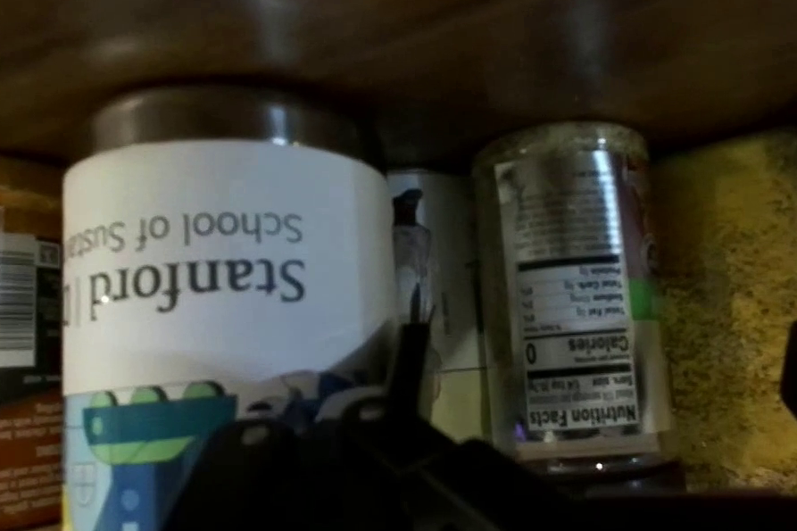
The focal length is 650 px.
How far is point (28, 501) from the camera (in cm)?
16.5
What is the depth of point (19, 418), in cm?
16.7
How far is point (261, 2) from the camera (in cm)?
11.6
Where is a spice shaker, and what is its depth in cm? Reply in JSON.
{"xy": [576, 294], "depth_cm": 17.8}
